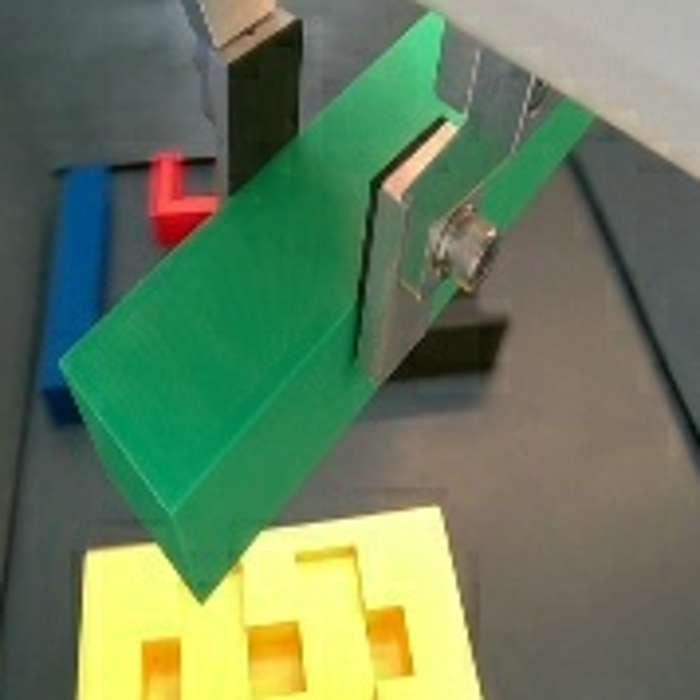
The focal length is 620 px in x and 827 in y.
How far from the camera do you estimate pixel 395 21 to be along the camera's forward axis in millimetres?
654

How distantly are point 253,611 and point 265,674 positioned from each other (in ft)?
0.104

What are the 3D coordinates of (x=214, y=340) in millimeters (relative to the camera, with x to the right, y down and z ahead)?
(-30, -2, 135)

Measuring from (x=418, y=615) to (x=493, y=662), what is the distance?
80 millimetres

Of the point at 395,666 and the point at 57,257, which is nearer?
the point at 395,666

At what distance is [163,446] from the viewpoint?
0.123m

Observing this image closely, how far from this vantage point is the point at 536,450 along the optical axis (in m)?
0.502

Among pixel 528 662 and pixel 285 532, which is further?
pixel 528 662

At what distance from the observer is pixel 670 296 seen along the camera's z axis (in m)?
0.591

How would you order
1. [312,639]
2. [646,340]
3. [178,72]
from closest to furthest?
[312,639] < [646,340] < [178,72]

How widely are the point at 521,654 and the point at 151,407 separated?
0.364 meters

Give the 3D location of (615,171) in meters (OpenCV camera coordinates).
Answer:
(0.271, -0.137, 0.675)

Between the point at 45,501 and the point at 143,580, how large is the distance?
0.425ft

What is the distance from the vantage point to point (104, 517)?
437mm

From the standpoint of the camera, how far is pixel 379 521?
15.72 inches

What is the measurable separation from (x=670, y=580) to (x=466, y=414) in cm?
16.8

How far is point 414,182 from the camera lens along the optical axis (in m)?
0.120

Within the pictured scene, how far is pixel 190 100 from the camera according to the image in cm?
62.8

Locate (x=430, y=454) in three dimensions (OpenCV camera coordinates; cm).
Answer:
(6.2, 6.2, 49.2)

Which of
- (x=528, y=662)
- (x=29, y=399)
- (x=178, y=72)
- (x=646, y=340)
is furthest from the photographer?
(x=178, y=72)

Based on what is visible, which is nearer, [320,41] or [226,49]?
[226,49]

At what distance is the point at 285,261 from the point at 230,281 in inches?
0.56

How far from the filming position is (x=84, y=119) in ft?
2.000
